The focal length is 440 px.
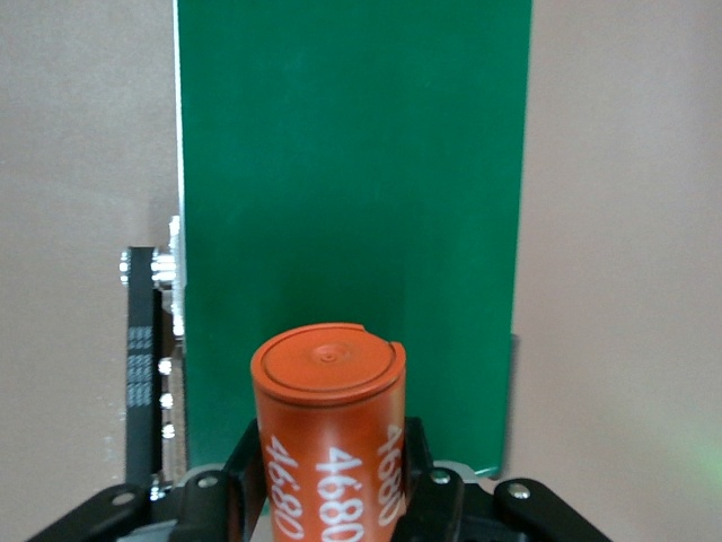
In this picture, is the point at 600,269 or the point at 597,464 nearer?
the point at 600,269

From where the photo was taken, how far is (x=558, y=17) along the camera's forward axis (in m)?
0.280

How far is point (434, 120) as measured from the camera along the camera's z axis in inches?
7.43

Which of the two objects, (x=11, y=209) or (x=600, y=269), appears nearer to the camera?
(x=11, y=209)

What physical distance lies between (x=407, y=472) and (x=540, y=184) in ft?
0.750

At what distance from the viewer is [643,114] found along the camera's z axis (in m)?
0.307

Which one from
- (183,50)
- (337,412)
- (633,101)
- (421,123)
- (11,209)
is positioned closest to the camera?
(337,412)

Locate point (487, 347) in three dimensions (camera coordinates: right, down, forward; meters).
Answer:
(0.060, 0.035, 0.212)

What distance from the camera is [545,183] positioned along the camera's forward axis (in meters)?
0.291

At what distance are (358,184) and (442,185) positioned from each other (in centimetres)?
3.9

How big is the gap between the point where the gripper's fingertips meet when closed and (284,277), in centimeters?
6.8

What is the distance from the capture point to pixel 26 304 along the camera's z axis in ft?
0.706

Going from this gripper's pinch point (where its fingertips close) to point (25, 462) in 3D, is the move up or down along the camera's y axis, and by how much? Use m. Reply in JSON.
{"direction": "down", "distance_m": 0.034}

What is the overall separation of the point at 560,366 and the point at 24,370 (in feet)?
1.073

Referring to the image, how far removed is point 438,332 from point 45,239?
0.197 m

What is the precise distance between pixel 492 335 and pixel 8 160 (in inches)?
9.67

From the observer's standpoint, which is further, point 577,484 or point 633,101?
point 577,484

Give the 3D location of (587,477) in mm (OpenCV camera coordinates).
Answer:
(172, 155, 334)

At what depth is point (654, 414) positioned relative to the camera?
13.63 inches

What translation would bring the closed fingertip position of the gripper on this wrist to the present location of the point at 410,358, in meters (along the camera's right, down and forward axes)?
(0.031, -0.024, 0.039)

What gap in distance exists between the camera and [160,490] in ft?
0.574

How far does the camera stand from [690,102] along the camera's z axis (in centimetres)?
31.8

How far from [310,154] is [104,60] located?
124mm

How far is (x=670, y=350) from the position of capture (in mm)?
343

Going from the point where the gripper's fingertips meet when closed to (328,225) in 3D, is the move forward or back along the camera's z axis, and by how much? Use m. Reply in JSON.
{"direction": "forward", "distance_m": 0.019}

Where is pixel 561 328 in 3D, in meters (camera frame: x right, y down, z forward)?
(0.140, 0.037, 0.309)

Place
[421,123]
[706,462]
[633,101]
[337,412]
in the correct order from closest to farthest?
1. [337,412]
2. [421,123]
3. [633,101]
4. [706,462]
